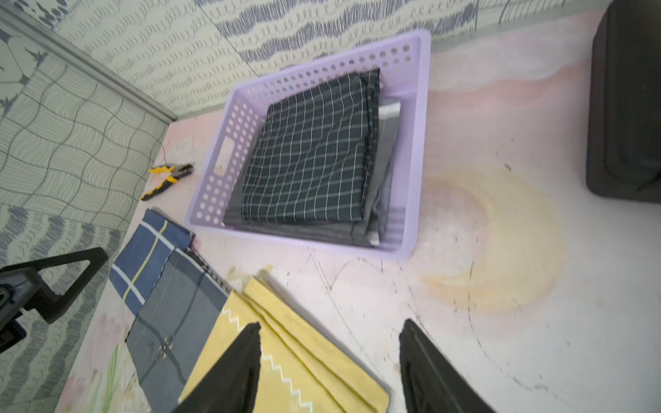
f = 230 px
Please estimate how far the lilac basket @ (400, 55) lies ahead of the gripper tips along its pointing axis.
a) 28.8 cm b) 6.9 cm c) 14.1 cm d) 58.6 cm
a)
Please estimate how far the woven grey cloth @ (180, 311) lies ahead of the gripper tips along its pointing axis.
a) 15.9 cm b) 22.4 cm c) 31.5 cm d) 11.2 cm
b)
In the wrist camera image, what side-to-side and up-down translation aligns the tool tip with the lilac basket?
a) right 9.2 cm, down 11.4 cm b) left 9.2 cm, up 11.4 cm c) left 9.2 cm, down 11.4 cm d) right 9.2 cm, up 11.4 cm
d)
Do you need to move left to be aligned with the woven grey cloth @ (180, 311)?
a) Yes b) No
a)
